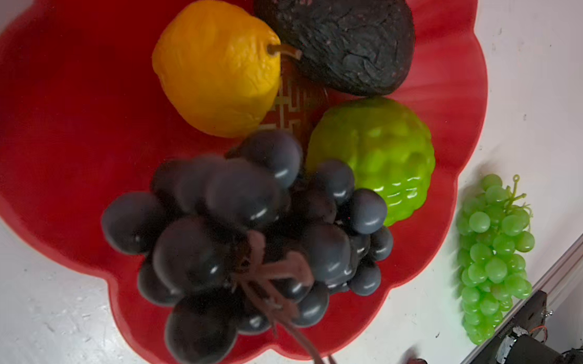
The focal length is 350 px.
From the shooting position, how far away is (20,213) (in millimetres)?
125

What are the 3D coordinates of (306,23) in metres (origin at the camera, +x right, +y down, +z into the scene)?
(0.008, -0.065, 0.160)

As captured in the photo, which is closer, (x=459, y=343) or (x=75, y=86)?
(x=75, y=86)

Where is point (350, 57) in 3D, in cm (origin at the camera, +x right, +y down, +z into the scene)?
(2.9, -5.5, 17.0)

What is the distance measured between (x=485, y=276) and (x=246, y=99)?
281 millimetres

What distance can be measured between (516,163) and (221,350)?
38.5 cm

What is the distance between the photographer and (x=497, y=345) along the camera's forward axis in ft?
1.38

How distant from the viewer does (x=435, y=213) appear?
239mm

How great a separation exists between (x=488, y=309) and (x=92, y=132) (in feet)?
1.17

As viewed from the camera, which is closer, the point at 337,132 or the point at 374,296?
the point at 337,132

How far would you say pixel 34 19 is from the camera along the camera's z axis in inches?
4.60

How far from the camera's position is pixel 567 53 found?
1.199ft

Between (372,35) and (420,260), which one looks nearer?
(372,35)

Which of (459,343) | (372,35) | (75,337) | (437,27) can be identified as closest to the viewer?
(372,35)

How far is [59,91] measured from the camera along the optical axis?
0.14 m

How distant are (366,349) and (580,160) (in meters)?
0.40

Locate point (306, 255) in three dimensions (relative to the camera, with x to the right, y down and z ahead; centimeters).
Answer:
(0.5, 2.1, 10.5)

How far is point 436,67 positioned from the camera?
228 millimetres

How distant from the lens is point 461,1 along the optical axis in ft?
0.67

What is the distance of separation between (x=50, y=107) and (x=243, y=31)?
0.07 m

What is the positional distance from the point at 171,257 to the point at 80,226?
0.07 metres

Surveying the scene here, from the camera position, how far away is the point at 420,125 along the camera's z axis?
0.18m

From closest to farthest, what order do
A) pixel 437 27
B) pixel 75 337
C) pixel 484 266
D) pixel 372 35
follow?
pixel 372 35, pixel 75 337, pixel 437 27, pixel 484 266
